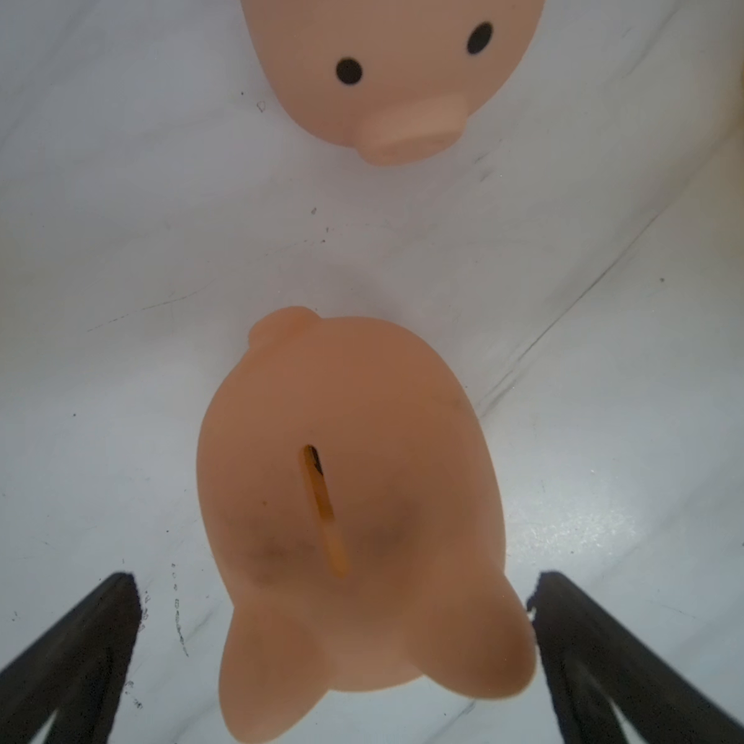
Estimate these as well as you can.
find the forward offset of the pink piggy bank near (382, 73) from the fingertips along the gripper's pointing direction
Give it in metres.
0.077 m
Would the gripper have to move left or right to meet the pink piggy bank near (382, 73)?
right
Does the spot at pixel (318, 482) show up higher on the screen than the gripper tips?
yes
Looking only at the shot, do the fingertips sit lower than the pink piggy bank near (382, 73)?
yes
